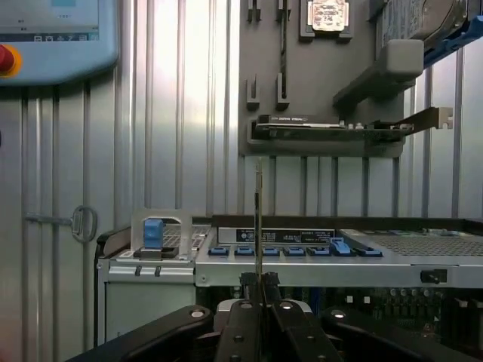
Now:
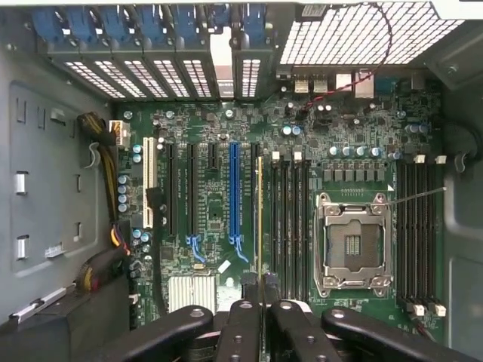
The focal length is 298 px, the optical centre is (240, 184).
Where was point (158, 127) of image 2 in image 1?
hidden
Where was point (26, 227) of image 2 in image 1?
out of view
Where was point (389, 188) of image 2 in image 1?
[436, 319]
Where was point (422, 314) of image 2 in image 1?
out of view
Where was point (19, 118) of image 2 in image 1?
hidden
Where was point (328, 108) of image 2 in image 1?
hidden
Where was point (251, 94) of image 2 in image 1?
hidden
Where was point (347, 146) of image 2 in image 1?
hidden
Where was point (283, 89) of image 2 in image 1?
hidden
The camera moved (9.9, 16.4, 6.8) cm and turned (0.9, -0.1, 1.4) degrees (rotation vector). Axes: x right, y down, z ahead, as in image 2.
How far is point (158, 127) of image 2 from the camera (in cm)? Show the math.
In image 1: hidden, so can't triangulate
Depth by eye ≈ 29.2 cm
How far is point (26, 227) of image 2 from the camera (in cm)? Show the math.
In image 1: out of view, so can't triangulate
Depth by eye ≈ 17.7 cm
